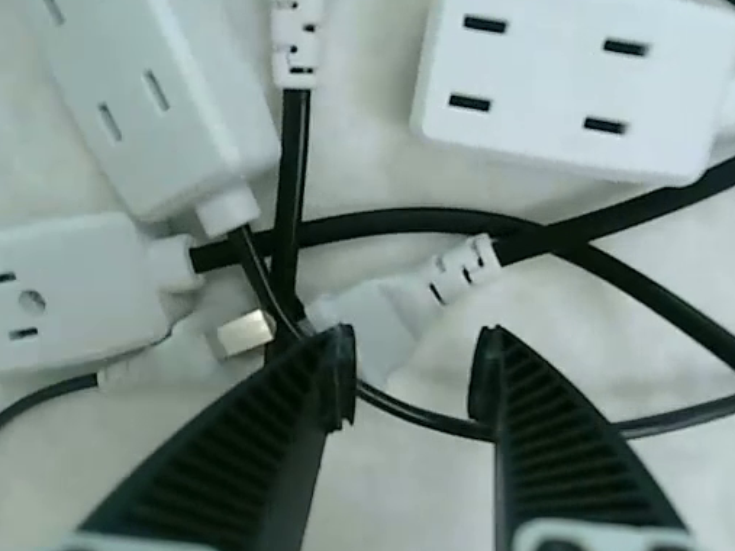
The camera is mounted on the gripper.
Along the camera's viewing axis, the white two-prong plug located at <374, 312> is 139 mm out.
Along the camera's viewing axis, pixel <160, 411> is 158 mm out.
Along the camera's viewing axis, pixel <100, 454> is 164 mm out.
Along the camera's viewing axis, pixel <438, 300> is 136 mm out.
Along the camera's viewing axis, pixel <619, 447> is 95 mm out.
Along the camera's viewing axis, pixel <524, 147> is 114 mm out.
